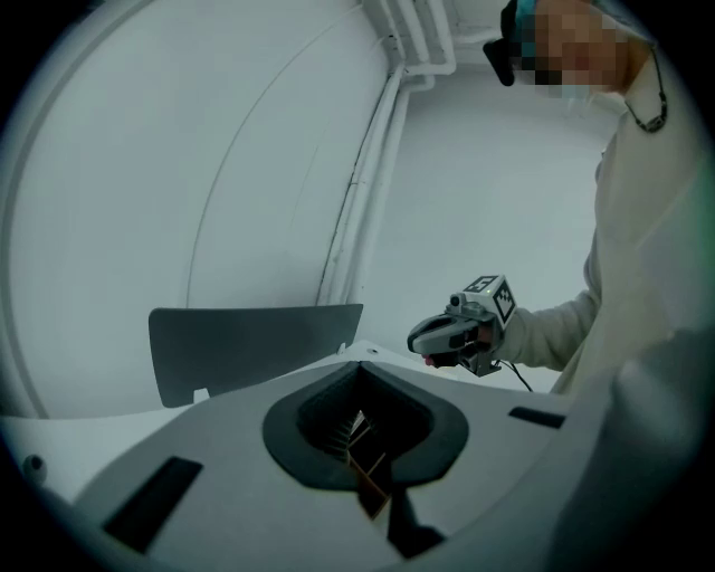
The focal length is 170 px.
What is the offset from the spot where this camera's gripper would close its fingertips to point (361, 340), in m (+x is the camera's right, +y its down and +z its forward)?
(0.016, 0.313, 0.925)

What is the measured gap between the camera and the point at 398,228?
1.035 metres

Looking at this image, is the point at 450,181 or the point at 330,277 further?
the point at 450,181

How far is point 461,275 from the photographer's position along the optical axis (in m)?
0.910

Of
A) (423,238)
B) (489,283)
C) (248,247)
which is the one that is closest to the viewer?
(489,283)

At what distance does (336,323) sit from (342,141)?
81.3cm

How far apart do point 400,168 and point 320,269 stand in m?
0.952

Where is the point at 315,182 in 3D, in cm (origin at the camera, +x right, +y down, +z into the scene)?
(-16.0, -38.0, 58.0)

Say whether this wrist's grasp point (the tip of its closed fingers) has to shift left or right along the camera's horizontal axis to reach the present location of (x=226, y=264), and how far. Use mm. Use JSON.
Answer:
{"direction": "left", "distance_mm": 360}

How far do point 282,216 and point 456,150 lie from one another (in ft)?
4.256

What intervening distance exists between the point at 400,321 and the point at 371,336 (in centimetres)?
20.9

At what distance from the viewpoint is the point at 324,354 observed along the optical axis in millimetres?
691

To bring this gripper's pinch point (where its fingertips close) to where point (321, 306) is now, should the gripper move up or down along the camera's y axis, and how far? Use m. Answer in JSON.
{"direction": "down", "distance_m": 0.034}

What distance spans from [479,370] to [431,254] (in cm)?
85.1

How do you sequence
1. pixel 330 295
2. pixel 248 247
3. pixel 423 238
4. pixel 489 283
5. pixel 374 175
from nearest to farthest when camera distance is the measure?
1. pixel 489 283
2. pixel 248 247
3. pixel 330 295
4. pixel 374 175
5. pixel 423 238

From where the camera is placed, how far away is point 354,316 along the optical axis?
0.839m

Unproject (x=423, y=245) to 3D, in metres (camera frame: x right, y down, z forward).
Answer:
(0.407, -0.228, 0.984)

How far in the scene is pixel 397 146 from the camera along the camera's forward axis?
0.899 metres

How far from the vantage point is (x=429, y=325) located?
25.9cm

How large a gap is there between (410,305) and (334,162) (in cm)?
85.3

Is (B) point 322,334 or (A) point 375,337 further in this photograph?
(A) point 375,337

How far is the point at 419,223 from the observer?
99.9 cm

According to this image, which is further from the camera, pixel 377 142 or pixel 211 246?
pixel 377 142

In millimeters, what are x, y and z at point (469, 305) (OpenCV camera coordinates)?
(182, 38, 244)

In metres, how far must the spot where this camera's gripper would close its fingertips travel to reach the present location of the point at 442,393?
0.062

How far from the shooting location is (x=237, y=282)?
1.392 feet

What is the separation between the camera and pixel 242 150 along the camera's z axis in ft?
1.070
